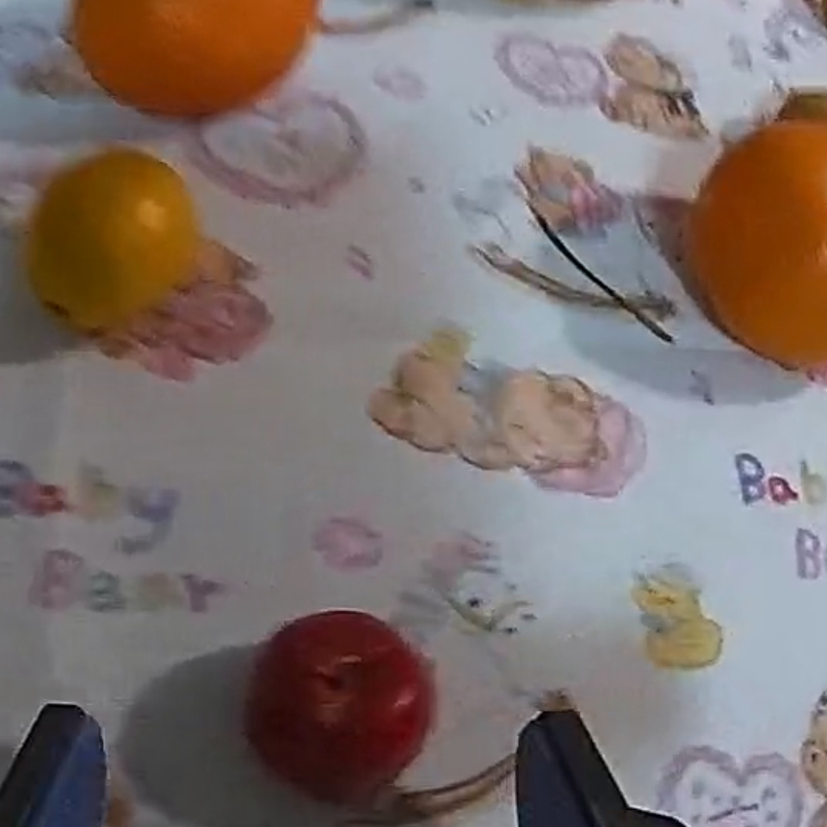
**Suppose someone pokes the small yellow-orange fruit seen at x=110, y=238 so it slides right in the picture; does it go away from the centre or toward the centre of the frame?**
toward the centre

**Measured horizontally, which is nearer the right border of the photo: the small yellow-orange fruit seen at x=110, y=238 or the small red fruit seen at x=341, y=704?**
the small red fruit

